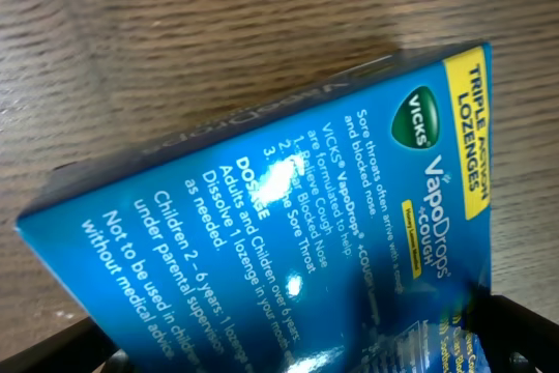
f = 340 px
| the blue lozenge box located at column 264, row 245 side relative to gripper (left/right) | Left. |
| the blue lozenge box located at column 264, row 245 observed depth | 0.064 metres. |
